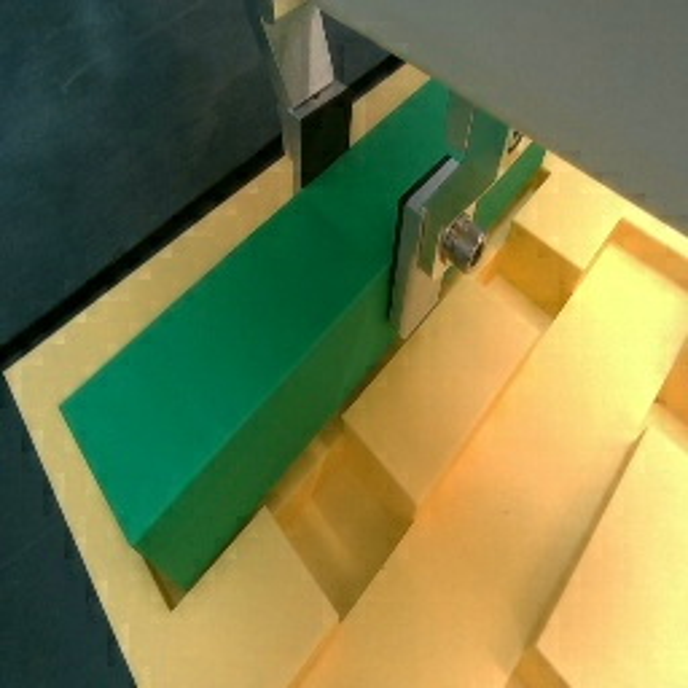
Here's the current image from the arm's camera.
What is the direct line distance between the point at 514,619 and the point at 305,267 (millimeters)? 96 mm
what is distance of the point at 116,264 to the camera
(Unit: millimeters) 246 mm
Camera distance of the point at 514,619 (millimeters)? 120 mm
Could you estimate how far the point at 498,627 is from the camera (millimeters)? 119 mm
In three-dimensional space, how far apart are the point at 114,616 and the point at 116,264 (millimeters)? 174 mm
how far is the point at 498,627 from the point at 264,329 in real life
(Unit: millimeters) 91 mm
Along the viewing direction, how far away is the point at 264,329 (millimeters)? 108 mm
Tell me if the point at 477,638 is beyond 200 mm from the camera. No
